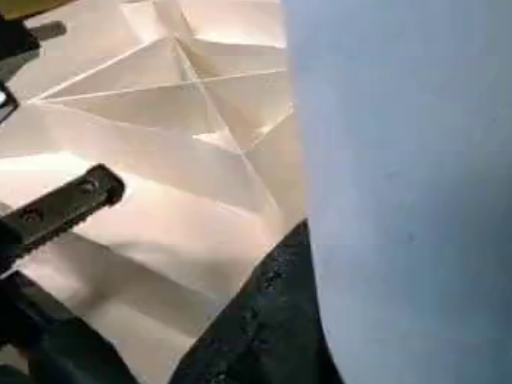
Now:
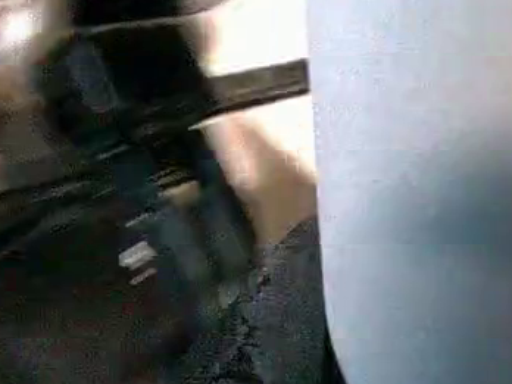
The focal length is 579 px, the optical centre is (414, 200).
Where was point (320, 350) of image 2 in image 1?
on the gripper
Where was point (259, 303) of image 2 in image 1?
on the gripper
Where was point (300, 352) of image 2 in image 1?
on the gripper
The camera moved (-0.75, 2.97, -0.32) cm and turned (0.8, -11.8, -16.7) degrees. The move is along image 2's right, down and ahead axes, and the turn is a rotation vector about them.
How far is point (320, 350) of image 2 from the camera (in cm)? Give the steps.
In image 1: it moves with the camera, so can't triangulate
Estimated depth ≈ 7.3 cm
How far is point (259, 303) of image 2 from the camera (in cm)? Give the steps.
In image 1: it moves with the camera, so can't triangulate
Estimated depth ≈ 7.6 cm
